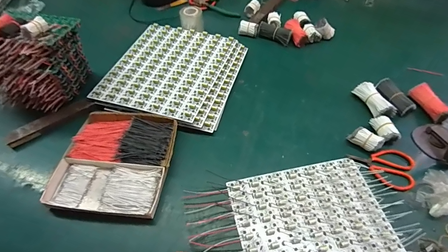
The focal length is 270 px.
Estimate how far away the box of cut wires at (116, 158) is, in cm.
50.0
